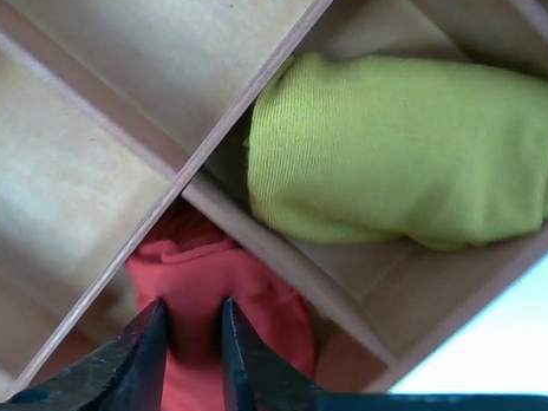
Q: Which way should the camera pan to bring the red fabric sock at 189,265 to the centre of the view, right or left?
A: left
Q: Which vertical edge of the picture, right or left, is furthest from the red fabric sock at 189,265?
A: right
